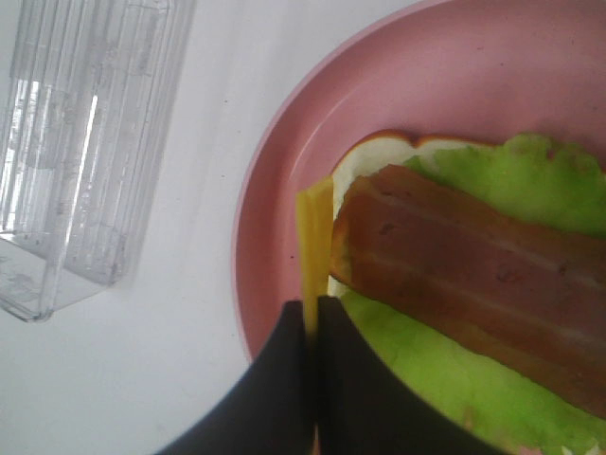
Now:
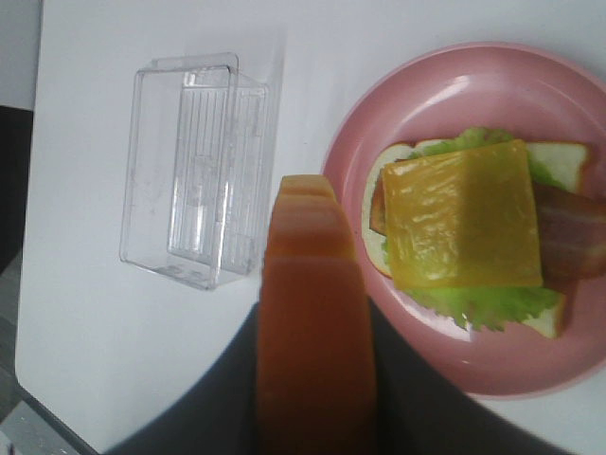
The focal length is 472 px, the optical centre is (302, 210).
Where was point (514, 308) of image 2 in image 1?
[543, 434]
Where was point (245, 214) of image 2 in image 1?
[115, 195]
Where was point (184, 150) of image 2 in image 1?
[22, 74]
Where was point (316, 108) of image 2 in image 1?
[250, 49]
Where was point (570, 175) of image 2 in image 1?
out of view
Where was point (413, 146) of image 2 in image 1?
[415, 145]
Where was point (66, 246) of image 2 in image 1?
out of view
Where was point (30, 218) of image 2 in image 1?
out of view
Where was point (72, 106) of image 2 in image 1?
out of view
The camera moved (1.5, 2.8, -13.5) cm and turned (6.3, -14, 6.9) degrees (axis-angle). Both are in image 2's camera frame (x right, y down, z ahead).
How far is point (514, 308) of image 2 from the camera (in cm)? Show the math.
Same point in image 1: (543, 434)
Lens distortion: small
With the camera's turn undone = (543, 434) rotated by (-6.3, 14, -6.9) degrees = (776, 507)
Parallax in x = 776 - 514 = 262 px
Pixels from centre = 776 - 302 = 474 px
Depth = (focal length * move right - pixels from centre * move ahead) / parallax = (472 * 1.5 - 474 * (-13.5)) / 262 = (708 - (-6399)) / 262 = 7107 / 262 = 27.1 cm
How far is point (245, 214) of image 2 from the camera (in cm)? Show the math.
Same point in image 1: (115, 195)
Lens distortion: small
With the camera's turn undone = (115, 195) rotated by (-6.3, 14, -6.9) degrees = (241, 261)
Parallax in y = 261 - 214 = 47 px
Pixels from centre = 261 - 210 = 51 px
Depth = (focal length * move down - pixels from centre * move ahead) / parallax = (472 * 2.8 - 51 * (-13.5)) / 47 = (1321.6 - (-688.5)) / 47 = 2010.1 / 47 = 42.8 cm
